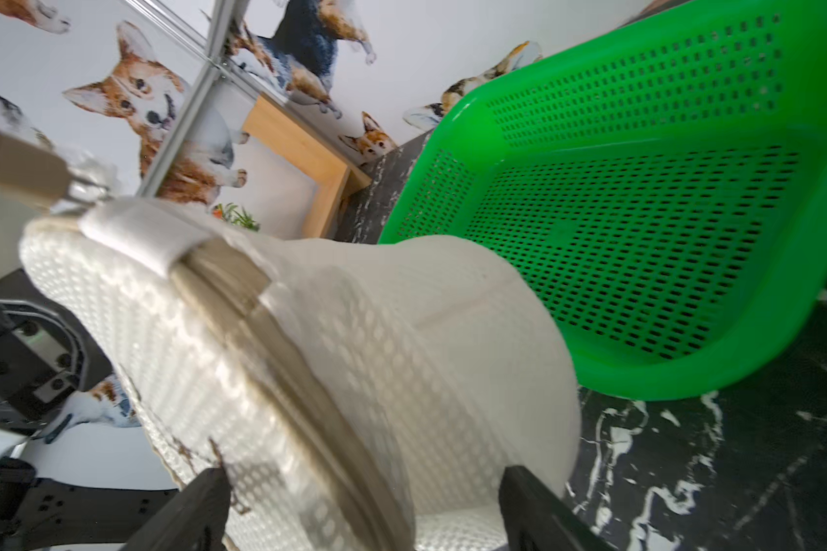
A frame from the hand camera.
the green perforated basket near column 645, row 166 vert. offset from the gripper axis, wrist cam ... 5.1 cm up
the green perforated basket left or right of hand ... right
